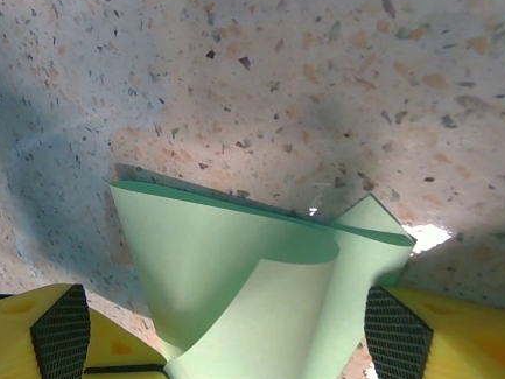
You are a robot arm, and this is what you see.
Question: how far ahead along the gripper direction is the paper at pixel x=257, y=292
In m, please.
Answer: approximately 0.012 metres

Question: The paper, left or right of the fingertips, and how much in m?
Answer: 0.007 metres right

